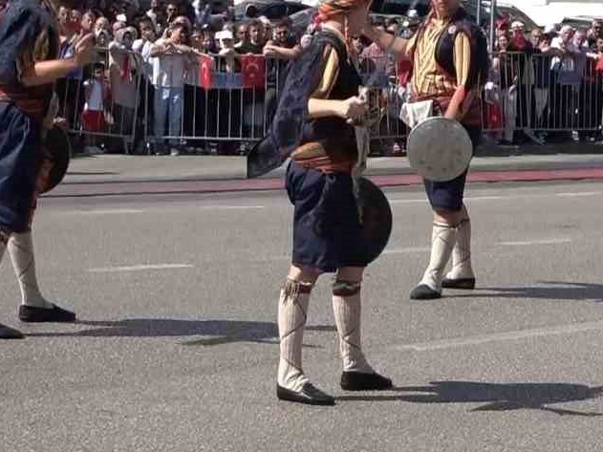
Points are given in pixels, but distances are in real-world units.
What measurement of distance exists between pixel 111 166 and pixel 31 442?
1519cm

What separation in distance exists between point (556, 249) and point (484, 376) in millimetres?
5369

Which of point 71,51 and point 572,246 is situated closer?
point 71,51

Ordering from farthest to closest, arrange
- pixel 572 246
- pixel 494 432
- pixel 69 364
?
pixel 572 246 → pixel 69 364 → pixel 494 432

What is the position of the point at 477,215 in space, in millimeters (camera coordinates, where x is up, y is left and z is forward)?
(86, -1473, 16409)

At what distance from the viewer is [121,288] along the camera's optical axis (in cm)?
1111

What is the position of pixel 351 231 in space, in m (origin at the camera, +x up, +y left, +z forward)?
(-0.02, -0.19, 7.57)

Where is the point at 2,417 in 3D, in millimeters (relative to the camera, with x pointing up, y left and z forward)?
(-703, 1097, 7393)

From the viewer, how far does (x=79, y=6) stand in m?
32.6

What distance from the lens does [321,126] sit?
760cm

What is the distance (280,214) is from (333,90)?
27.5 ft

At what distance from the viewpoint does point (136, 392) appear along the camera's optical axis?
7951 millimetres

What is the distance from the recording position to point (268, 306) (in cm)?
1053

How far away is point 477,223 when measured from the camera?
15.7 m

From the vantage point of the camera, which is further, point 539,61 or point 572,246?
point 539,61

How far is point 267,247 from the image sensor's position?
13405 millimetres

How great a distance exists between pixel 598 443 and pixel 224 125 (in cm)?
1726

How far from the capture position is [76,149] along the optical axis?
23492 mm

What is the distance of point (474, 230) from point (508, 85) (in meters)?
11.9

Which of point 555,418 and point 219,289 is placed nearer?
point 555,418

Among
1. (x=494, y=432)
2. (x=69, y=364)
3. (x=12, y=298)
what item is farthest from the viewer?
(x=12, y=298)

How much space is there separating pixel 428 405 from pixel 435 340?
1.70m

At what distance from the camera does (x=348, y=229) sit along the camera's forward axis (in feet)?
24.8
